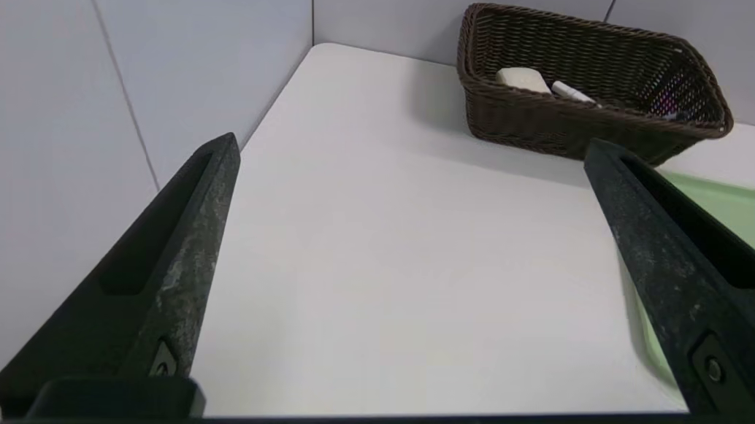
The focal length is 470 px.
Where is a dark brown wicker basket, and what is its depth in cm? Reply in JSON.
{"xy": [637, 68], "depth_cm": 62.4}
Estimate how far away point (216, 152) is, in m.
0.109
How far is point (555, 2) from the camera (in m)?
0.615
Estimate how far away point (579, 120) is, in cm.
49.9
